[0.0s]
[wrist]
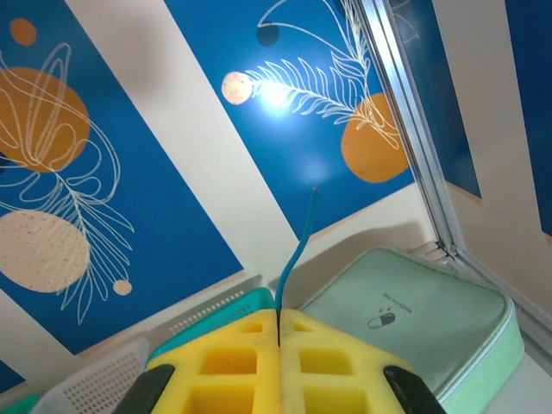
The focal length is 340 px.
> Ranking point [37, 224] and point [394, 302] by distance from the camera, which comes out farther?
The more distant is point [37, 224].
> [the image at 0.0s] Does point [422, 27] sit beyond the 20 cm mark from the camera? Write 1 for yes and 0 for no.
1
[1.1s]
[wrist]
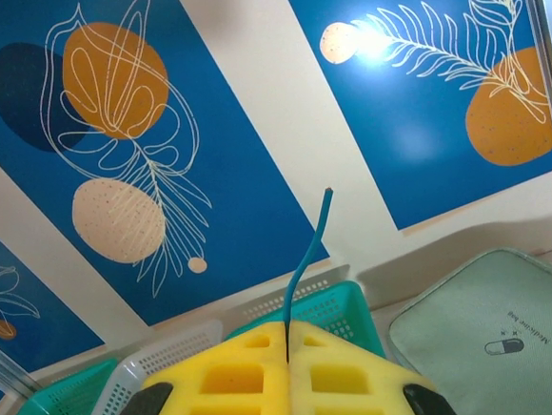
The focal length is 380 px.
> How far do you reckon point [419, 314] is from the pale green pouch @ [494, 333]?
roughly 9.4 cm
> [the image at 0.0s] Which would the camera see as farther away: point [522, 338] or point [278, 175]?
Point [278, 175].
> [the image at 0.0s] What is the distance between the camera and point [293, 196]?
Roughly 63.5 cm from the viewpoint.
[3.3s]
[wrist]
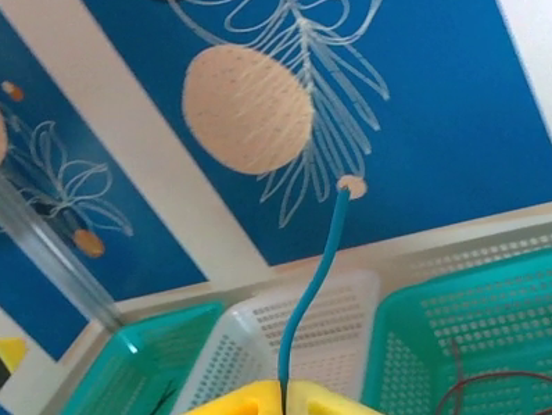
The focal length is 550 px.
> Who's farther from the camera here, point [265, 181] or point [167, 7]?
I think point [265, 181].
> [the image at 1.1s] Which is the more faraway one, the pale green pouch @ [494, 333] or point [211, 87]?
Point [211, 87] is the farther one.
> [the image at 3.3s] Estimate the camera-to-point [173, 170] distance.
Point [173, 170] sits about 76.2 cm away.
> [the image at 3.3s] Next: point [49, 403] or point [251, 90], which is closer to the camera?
Point [251, 90] is closer to the camera.
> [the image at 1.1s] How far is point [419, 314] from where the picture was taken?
It's 50.4 cm away.
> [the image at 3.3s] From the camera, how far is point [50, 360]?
It's about 93.9 cm away.
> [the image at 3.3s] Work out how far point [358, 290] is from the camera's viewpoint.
I'd estimate 71.9 cm.
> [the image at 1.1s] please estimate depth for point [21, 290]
76.6 cm, roughly.
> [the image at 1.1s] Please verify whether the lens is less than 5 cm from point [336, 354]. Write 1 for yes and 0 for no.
0
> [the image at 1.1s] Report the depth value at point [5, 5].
Approximately 50.9 cm.
